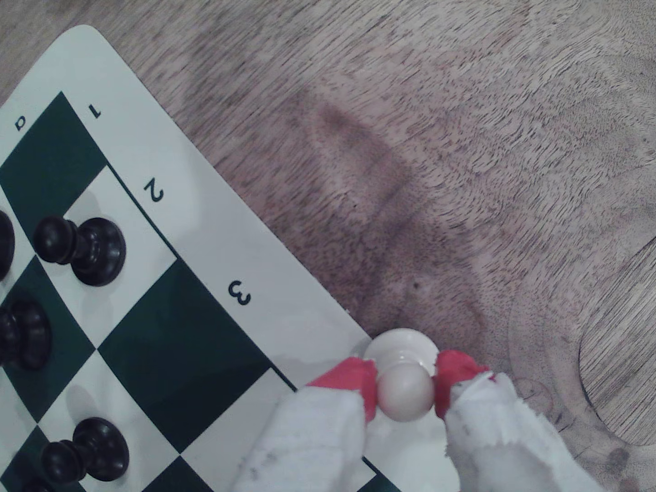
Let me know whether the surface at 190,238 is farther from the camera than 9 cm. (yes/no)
yes
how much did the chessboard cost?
can't tell from the photo
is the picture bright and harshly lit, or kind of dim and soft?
kind of dim and soft
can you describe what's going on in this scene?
a gripper with red tips is holding a white chess piece near the edge of a green and white chessboard. several black pieces stand on the board, which lies on a wooden surface with visible grain.
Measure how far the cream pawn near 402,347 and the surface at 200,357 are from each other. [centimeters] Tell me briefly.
Straight line: 5.1 cm.
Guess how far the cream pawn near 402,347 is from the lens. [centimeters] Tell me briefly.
About 12.6 cm.
